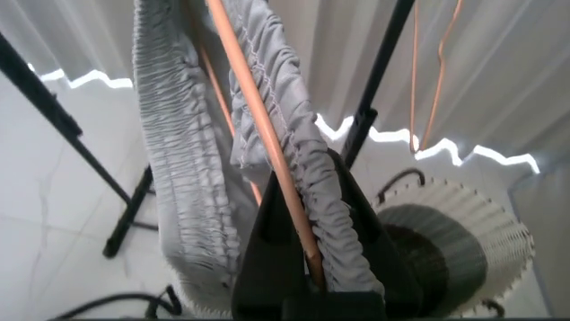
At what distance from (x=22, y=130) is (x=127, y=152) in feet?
1.706

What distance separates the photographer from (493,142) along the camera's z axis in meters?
1.306

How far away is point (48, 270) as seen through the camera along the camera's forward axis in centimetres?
100.7

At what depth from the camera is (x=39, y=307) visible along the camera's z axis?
945 mm

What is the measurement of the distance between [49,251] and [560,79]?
1918 millimetres

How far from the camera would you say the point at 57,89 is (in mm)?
1452

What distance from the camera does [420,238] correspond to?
993 millimetres

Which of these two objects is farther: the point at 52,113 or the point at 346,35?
the point at 346,35

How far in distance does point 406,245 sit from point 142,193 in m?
1.039

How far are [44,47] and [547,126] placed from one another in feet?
7.381

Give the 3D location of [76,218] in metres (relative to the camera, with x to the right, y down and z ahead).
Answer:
(-0.817, 0.226, 1.114)

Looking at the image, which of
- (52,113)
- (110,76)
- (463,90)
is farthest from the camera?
(110,76)

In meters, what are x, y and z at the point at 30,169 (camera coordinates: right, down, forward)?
(-1.092, 0.039, 1.217)

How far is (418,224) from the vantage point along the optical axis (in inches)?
37.20

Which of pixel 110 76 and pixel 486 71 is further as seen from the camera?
pixel 110 76

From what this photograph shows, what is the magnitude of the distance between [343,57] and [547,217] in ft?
3.345

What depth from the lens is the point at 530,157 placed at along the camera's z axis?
4.410 feet

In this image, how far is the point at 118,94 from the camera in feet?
4.777

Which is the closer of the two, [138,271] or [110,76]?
[138,271]

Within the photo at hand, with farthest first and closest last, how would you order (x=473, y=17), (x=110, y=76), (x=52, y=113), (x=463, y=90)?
(x=110, y=76), (x=463, y=90), (x=473, y=17), (x=52, y=113)

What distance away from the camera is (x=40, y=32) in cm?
126.4

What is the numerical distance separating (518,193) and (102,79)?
81.79 inches

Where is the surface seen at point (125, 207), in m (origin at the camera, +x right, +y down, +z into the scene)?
(-0.643, 0.188, 1.149)
